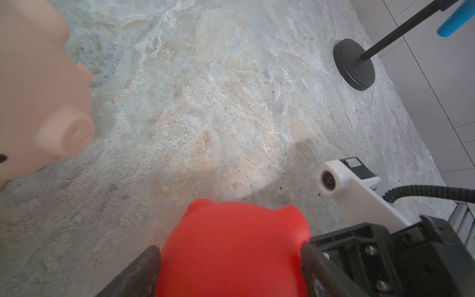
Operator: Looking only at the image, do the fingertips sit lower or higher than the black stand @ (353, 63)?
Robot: The fingertips are lower in the image.
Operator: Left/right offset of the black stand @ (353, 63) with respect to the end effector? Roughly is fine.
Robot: Just about 260 mm right.
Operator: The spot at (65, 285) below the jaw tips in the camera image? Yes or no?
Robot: Yes.
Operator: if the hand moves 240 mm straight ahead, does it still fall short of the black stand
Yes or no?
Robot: yes
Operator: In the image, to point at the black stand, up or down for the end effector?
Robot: Head up to aim at the black stand.
